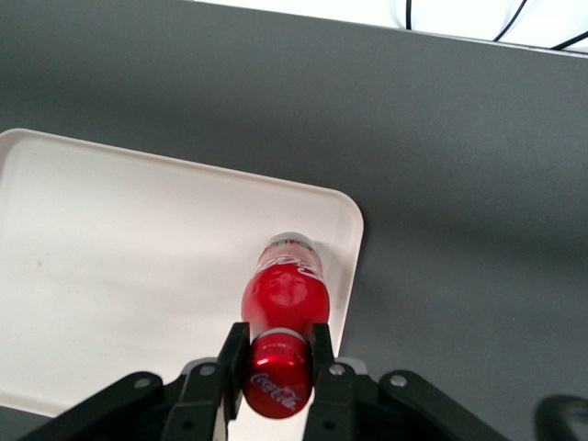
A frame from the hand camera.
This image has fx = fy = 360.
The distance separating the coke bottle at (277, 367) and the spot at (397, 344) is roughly 24 cm.
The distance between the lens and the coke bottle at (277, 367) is 12 cm.
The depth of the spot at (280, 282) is 18 cm.
